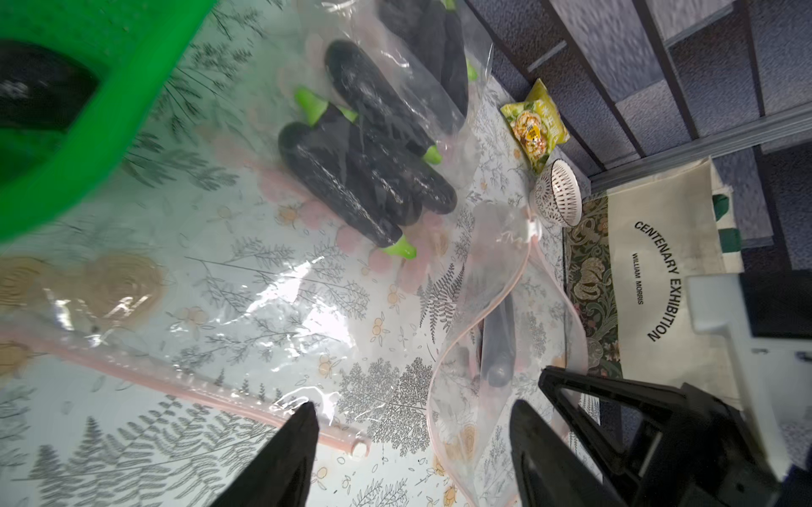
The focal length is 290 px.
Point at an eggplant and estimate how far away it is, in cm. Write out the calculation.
Location: (331, 178)
Edge pixels: (330, 208), (363, 178)
Apparent span = sqrt((363 - 330)^2 + (208 - 178)^2) = 45 px
Actual span ≈ 4.0 cm
Depth = focal length * actual span / apparent span = 290 * 4.0 / 45 = 25.8 cm
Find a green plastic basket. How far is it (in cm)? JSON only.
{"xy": [77, 25], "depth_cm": 18.8}
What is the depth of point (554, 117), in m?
0.51
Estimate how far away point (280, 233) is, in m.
0.25
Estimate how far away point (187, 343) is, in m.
0.20
